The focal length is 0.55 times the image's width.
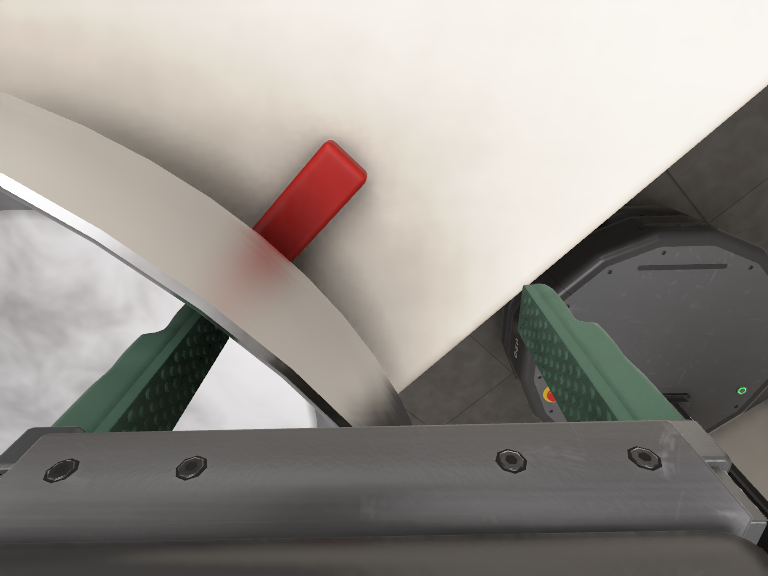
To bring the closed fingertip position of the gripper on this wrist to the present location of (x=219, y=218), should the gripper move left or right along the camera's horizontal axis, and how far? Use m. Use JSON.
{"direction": "left", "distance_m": 0.055}

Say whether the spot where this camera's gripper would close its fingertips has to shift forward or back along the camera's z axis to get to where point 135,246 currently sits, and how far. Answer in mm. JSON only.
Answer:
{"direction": "back", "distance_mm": 65}

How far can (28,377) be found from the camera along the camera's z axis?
324 mm

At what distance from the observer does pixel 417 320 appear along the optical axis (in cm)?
30.8

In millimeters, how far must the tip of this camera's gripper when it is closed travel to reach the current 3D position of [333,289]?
138

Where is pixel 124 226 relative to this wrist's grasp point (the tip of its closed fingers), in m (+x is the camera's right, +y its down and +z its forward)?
(-0.057, -0.024, -0.061)

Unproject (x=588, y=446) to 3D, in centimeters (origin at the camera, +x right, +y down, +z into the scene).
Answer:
(3.3, 2.6, 7.0)

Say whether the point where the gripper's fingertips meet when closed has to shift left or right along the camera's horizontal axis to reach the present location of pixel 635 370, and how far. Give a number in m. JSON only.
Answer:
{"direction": "right", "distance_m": 0.068}

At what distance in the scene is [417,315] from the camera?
0.31m

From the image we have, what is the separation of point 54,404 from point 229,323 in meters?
0.33

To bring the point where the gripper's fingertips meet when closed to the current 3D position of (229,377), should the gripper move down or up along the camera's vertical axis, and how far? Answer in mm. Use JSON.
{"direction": "down", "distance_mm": 58}

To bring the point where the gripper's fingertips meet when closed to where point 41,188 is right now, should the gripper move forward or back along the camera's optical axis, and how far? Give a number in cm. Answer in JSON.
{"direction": "back", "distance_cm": 7.0}

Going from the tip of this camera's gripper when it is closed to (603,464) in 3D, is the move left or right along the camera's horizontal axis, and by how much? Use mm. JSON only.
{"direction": "right", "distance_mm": 38}

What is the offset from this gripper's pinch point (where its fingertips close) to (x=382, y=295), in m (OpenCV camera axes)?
(0.004, -0.004, 0.136)

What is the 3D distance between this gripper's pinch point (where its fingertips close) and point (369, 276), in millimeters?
132

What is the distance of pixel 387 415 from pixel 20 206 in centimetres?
26.8

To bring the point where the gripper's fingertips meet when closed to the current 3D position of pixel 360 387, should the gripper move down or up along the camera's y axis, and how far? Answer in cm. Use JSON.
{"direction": "down", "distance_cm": 2.5}

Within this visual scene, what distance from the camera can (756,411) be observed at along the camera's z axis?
1250 mm

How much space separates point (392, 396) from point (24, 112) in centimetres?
16.4

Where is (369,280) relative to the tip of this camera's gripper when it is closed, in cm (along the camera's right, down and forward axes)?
(-0.5, -1.4, 13.2)
